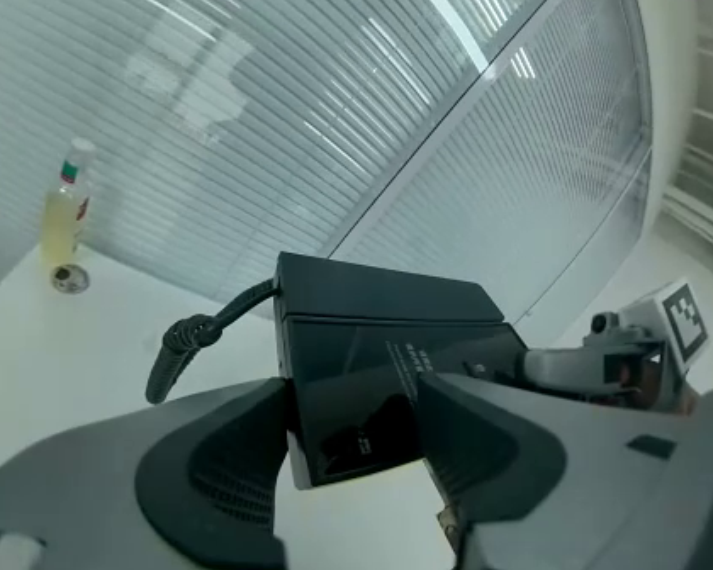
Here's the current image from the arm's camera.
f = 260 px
checking depth order, the spot at pixel 510,133 or the spot at pixel 303,111 nearer the camera? Tell me briefly.
Pretty sure it's the spot at pixel 303,111.
closest to cam between the spot at pixel 129,178 and the spot at pixel 462,421? Tell me briefly.
It looks like the spot at pixel 462,421 is nearer.
What depth does the camera see the spot at pixel 248,443 at? Tell me briefly.
Somewhere near 67 millimetres.
